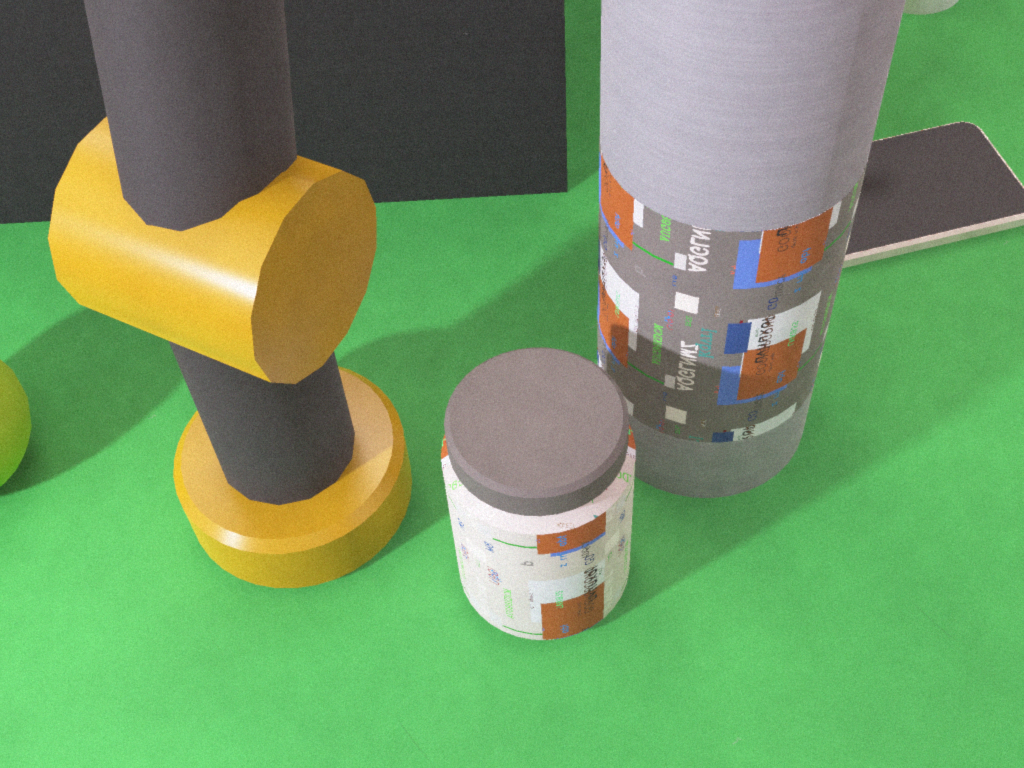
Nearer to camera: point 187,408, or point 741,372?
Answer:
The closer one is point 741,372.
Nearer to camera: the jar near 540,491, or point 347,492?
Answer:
The closer one is the jar near 540,491.
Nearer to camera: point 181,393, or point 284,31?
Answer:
The closer one is point 284,31.
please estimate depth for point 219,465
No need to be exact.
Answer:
Looks like 49 centimeters.
